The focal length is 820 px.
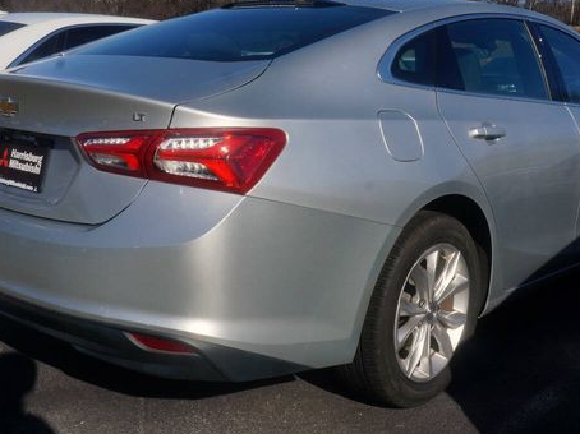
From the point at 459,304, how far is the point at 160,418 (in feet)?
4.26

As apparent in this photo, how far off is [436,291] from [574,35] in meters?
2.15

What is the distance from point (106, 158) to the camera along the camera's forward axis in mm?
2644

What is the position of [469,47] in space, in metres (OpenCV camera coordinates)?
(0.82, -0.77, 3.70)

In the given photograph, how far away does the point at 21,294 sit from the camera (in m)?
2.77

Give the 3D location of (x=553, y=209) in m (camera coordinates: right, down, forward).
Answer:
(1.28, -0.03, 3.93)

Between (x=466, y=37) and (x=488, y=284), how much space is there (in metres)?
1.13

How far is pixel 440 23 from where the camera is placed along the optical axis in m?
3.56

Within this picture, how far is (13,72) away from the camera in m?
3.27

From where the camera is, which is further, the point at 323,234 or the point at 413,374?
the point at 413,374

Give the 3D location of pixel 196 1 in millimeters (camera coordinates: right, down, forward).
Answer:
(-6889, -15795, 60062)

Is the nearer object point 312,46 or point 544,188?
point 312,46

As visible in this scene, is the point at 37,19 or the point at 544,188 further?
the point at 37,19

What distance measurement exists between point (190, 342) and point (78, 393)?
0.97 meters

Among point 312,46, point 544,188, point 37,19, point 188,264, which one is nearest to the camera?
point 188,264

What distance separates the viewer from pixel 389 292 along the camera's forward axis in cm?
298

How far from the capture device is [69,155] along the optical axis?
275 centimetres

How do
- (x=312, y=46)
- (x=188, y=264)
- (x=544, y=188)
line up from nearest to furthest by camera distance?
(x=188, y=264) < (x=312, y=46) < (x=544, y=188)

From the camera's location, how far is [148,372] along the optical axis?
8.74ft

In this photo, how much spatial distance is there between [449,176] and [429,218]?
18 cm

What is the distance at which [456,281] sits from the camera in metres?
3.41

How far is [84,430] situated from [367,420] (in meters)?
1.04

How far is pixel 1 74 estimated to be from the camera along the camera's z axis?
10.1ft
